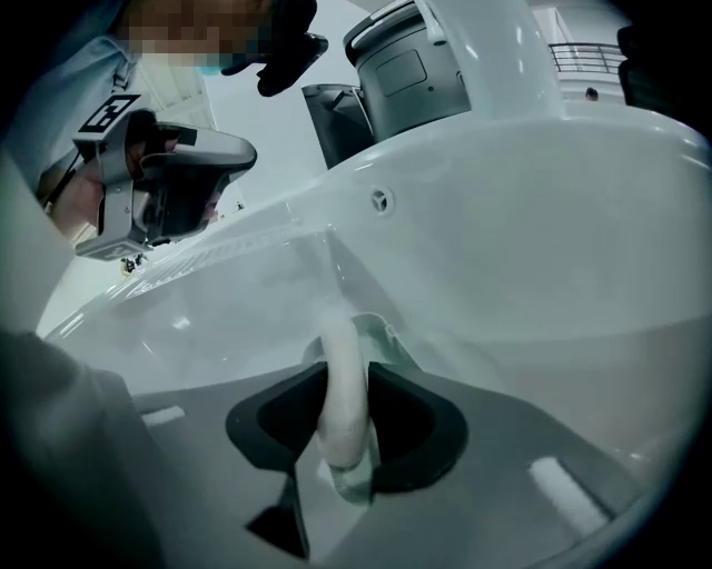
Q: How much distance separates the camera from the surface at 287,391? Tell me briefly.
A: The surface at 287,391 sits 2.6 inches from the camera.
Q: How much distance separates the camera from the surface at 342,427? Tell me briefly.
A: The surface at 342,427 sits 3.1 inches from the camera.
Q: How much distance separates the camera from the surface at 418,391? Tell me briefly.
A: The surface at 418,391 sits 2.6 inches from the camera.
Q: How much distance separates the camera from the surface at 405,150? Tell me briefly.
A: The surface at 405,150 sits 5.7 inches from the camera.
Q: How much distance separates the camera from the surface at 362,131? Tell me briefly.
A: The surface at 362,131 sits 26.2 inches from the camera.
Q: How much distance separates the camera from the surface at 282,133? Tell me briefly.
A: The surface at 282,133 sits 12.4 inches from the camera.
